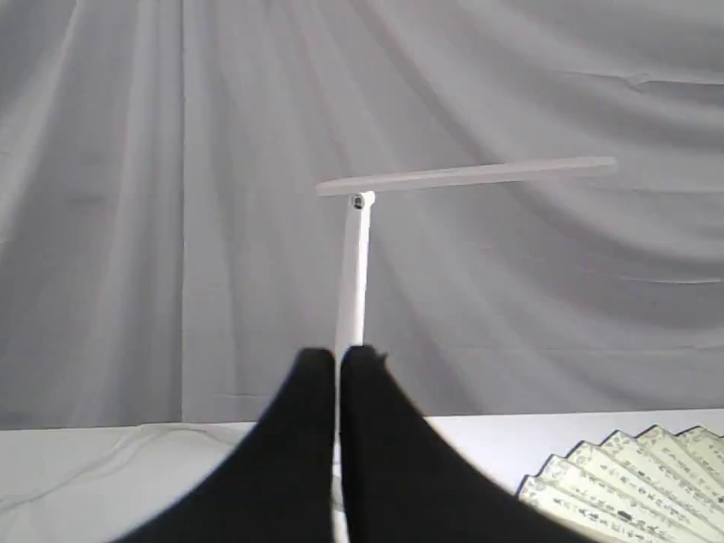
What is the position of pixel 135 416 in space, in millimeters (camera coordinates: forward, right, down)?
(1628, -542, 346)

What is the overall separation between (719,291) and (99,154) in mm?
1516

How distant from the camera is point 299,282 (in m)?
1.59

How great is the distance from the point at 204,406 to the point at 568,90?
3.764 ft

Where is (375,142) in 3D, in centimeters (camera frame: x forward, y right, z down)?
(154.5, 3.0, -29.6)

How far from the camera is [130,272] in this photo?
5.044ft

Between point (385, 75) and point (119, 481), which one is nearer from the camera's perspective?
point (119, 481)

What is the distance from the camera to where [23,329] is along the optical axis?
154.6 cm

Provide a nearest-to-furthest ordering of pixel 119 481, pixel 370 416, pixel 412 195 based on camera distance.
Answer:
pixel 370 416, pixel 119 481, pixel 412 195

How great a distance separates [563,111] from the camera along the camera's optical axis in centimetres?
162.5

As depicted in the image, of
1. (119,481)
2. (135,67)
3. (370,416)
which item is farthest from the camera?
(135,67)

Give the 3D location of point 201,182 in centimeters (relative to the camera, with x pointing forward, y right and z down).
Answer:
(151.3, -36.3, -20.0)

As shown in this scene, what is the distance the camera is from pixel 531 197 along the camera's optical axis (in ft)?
5.47

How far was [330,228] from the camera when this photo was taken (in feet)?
5.14

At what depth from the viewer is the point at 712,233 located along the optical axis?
1.71m

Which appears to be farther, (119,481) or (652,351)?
(652,351)

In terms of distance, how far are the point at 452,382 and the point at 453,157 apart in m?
0.56

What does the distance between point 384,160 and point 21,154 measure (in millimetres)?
808

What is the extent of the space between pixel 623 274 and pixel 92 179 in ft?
4.22

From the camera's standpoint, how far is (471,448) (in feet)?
2.73

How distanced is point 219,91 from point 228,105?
3.7cm

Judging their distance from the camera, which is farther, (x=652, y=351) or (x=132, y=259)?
(x=652, y=351)

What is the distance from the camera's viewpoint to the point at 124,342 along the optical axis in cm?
157.7
